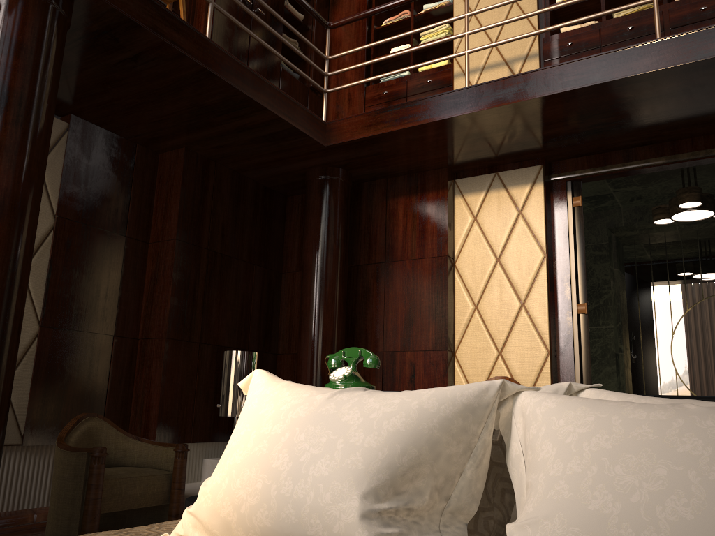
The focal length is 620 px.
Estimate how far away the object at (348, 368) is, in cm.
185.8
